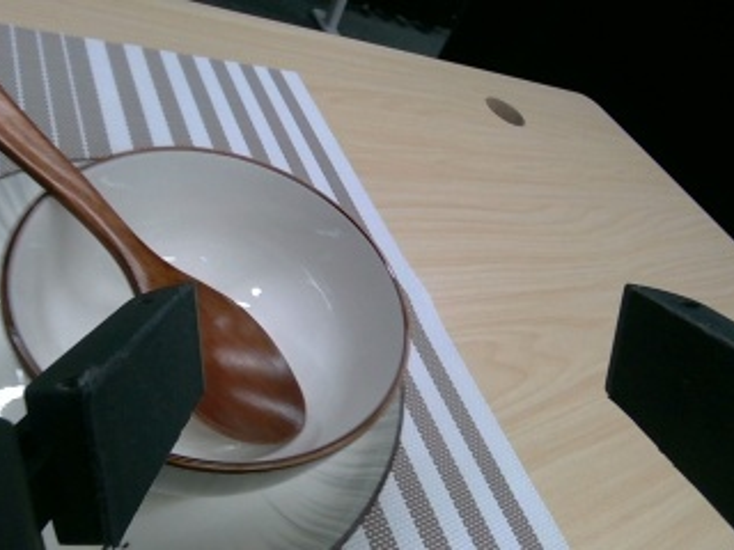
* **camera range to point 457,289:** 12.2 in
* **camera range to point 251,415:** 6.4 in
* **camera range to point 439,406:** 9.7 in
